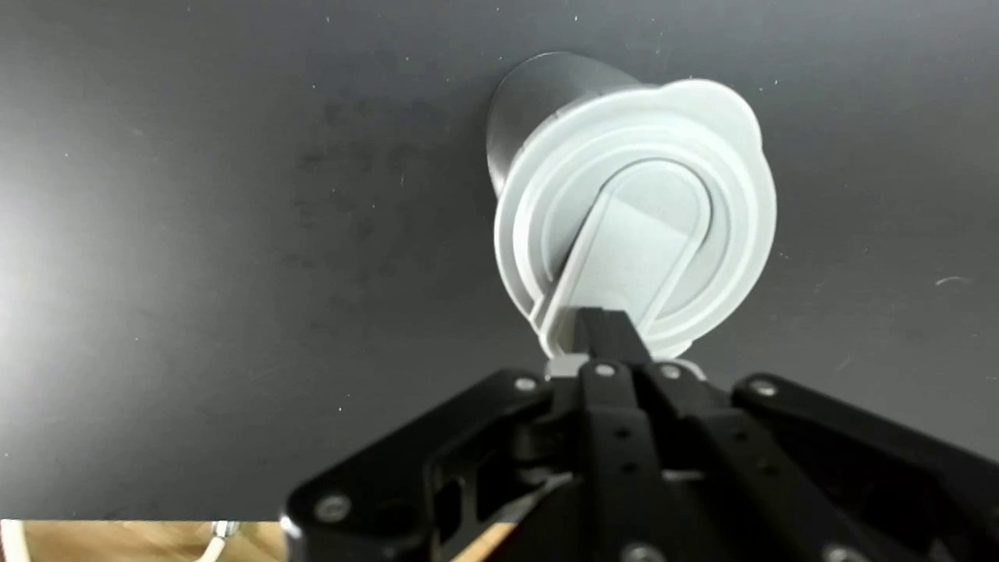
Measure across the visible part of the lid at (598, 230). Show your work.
Physical size ≈ 8.6 cm
Edge pixels: (495, 247), (775, 203)
Size in pixels = √((775 − 495)² + (247 − 203)²) = 283 px
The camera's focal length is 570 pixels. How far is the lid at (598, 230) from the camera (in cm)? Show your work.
Depth = focal length × physical size ÷ size in pixels = 570 × 8.6 ÷ 283 = 17.3 cm
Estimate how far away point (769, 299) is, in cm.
45.7
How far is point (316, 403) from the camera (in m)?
0.48
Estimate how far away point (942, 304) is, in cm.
46.3
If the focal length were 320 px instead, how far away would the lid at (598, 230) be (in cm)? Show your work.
Depth = focal length × physical size ÷ size in pixels = 320 × 8.6 ÷ 283 = 9.7 cm
